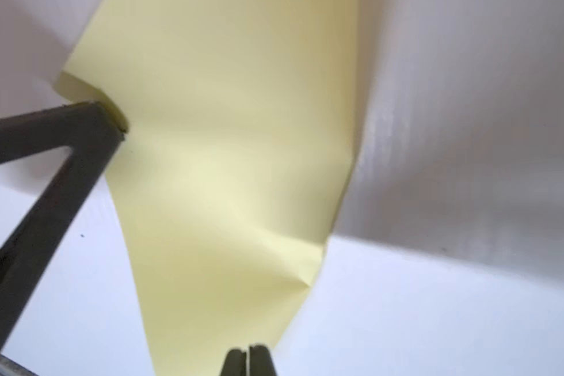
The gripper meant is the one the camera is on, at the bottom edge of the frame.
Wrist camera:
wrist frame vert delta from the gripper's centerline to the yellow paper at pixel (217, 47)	Up: 66 mm
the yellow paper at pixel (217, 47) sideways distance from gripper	Left: 7 mm
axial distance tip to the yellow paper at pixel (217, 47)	38 mm
